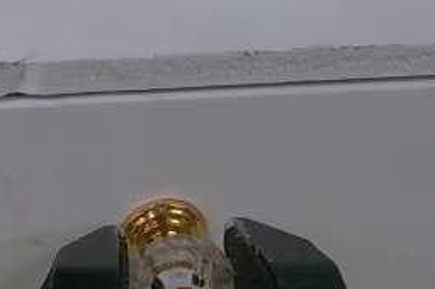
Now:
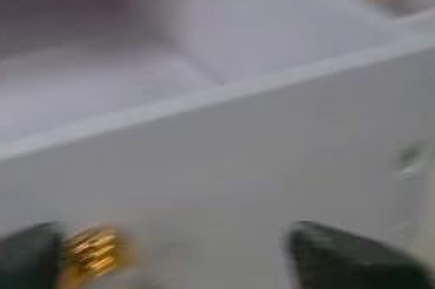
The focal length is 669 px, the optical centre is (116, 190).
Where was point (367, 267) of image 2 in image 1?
on the gripper
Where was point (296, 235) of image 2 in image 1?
on the gripper
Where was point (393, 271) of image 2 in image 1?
on the gripper
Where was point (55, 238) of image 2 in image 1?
on the gripper
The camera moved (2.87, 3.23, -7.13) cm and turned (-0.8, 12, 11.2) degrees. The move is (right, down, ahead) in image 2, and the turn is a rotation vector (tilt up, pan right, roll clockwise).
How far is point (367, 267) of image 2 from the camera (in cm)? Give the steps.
In image 1: it moves with the camera, so can't triangulate
Depth by eye ~ 7.5 cm
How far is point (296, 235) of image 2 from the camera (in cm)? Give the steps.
In image 1: it moves with the camera, so can't triangulate
Depth by eye ~ 11.7 cm
